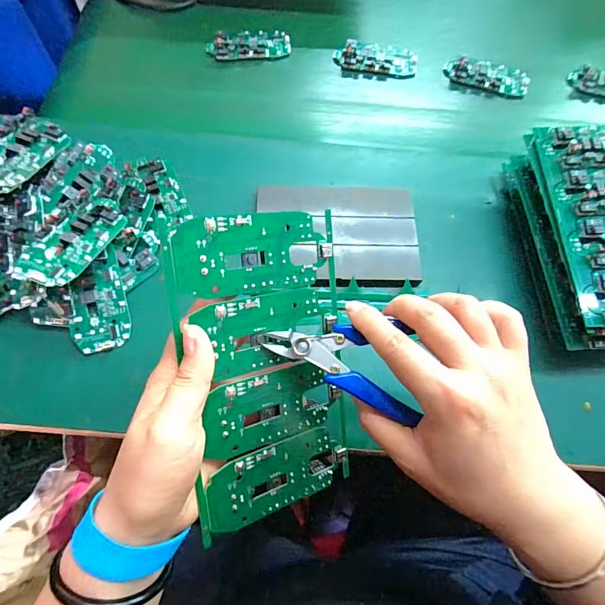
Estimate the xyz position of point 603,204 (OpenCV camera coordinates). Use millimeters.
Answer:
(243, -79, 317)

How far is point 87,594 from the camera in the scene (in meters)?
0.193

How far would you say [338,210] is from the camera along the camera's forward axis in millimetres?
370

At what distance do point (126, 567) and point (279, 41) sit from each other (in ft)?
1.718

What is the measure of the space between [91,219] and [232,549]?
0.368m

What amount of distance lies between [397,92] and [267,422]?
399mm

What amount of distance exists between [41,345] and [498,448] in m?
0.333

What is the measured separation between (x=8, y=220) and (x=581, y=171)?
481 millimetres

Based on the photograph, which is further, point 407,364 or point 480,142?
point 480,142

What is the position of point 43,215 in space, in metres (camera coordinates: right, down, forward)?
(-0.211, -0.071, 0.320)

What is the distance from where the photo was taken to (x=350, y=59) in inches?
17.86

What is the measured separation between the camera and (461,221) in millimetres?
382

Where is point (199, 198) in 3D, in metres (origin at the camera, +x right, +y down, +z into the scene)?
(-0.098, -0.098, 0.373)

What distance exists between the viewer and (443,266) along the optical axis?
0.365 metres

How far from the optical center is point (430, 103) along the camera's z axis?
44.3 centimetres

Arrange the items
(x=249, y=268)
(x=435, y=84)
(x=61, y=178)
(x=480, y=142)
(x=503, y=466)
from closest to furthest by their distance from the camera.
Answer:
(x=503, y=466), (x=249, y=268), (x=61, y=178), (x=480, y=142), (x=435, y=84)

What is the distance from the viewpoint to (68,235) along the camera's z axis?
0.314 metres

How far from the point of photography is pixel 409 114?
1.418ft

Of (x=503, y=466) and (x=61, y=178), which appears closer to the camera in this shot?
(x=503, y=466)

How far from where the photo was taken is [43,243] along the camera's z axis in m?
0.304

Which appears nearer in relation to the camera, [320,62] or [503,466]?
[503,466]

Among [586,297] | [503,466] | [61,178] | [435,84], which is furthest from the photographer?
[435,84]

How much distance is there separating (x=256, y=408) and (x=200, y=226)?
11.4cm
